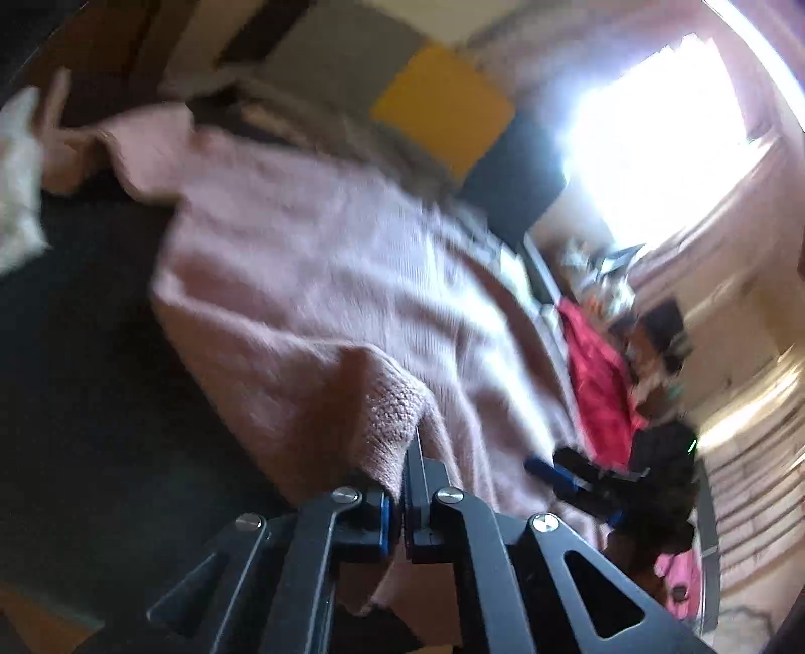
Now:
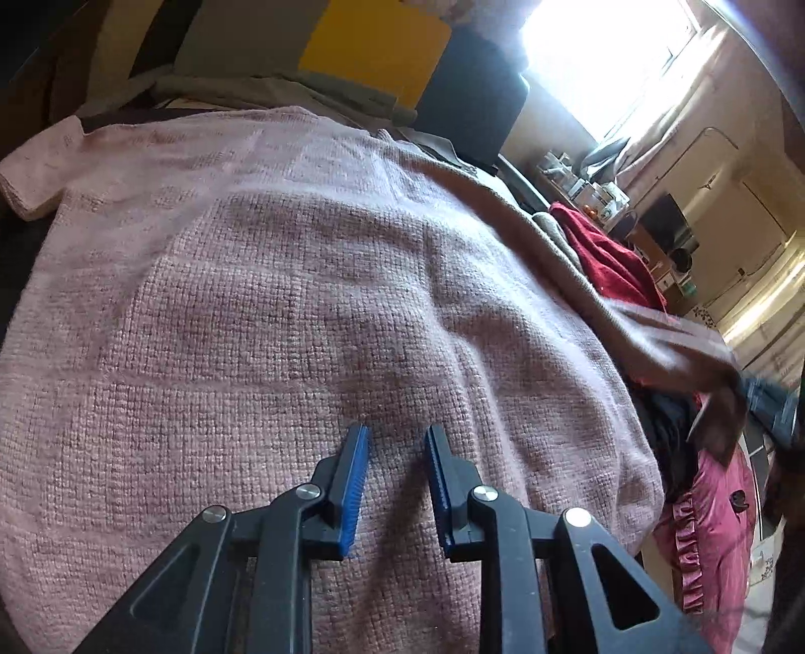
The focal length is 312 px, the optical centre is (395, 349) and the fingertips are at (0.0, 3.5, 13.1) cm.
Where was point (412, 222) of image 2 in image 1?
[452, 314]
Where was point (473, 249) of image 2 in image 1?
[488, 340]
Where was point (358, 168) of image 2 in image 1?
[417, 254]
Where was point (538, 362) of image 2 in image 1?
[512, 432]
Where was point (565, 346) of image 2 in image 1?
[535, 424]
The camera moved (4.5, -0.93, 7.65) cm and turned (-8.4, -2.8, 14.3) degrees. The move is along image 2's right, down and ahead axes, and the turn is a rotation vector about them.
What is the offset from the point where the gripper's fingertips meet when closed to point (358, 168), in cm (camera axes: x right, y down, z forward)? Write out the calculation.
Same point in image 1: (417, 254)
Lens distortion: too large to triangulate
Depth: about 26.2 cm
Right of the camera: about -3.5 cm
Down from the camera: about -17.4 cm
From the fingertips = (right, down, depth) - fingertips = (-3.5, -17.4, 26.2) - (0.0, 3.5, 13.1) = (-3.5, -20.9, 13.1) cm
Is that point where the fingertips would close? no
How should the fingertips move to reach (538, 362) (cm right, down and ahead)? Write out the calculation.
Same point in image 1: (512, 432)
Lens distortion: too large to triangulate
Depth: about 18.9 cm
Right of the camera: about 9.3 cm
Down from the camera: about 0.9 cm
From the fingertips = (right, down, depth) - fingertips = (9.3, 0.9, 18.9) - (0.0, 3.5, 13.1) = (9.3, -2.6, 5.8) cm
Is that point where the fingertips would close? no
